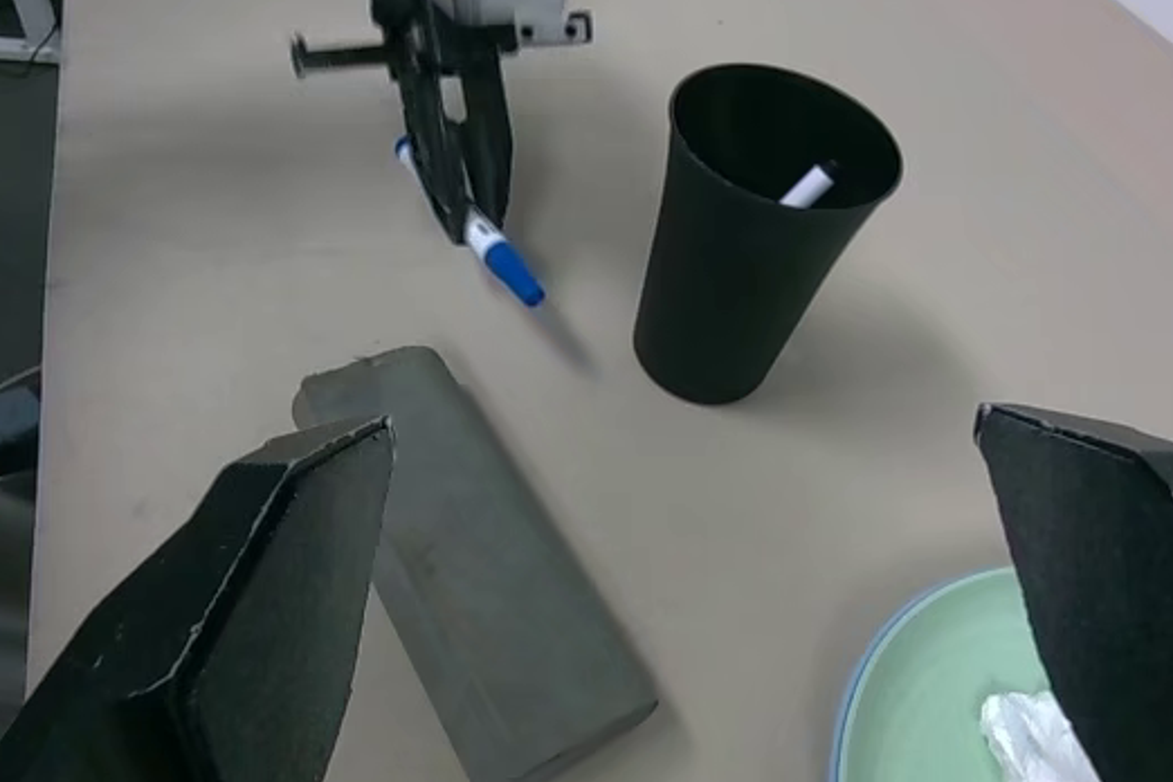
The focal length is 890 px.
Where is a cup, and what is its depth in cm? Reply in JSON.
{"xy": [751, 239], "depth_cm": 29.5}
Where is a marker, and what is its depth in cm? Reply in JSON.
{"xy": [810, 183], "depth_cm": 31.0}
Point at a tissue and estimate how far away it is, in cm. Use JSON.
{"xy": [1046, 765], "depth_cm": 27.1}
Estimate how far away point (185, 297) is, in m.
0.350
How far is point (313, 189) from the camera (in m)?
0.399
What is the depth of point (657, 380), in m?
0.359
